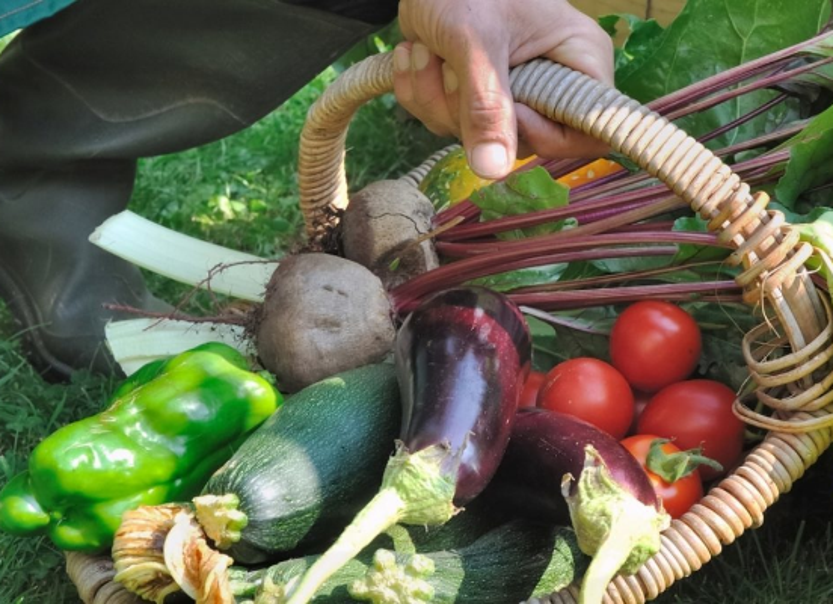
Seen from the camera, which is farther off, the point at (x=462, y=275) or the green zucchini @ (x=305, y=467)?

point at (x=462, y=275)

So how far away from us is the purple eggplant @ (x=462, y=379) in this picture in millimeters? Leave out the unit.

832

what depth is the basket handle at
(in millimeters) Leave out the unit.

847

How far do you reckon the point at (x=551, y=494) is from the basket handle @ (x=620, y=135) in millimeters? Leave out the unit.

191

